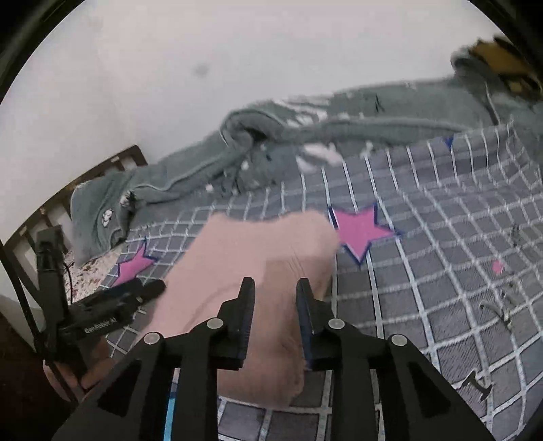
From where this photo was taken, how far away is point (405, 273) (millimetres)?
Approx. 187 millimetres.
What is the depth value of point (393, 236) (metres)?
Approx. 0.238 metres.
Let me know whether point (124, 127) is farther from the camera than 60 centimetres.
Yep.
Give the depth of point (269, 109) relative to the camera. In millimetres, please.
Approx. 437 millimetres.
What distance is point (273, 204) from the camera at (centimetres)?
Approx. 39.9 centimetres.
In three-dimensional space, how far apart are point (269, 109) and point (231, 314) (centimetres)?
Approx. 47.9 centimetres.
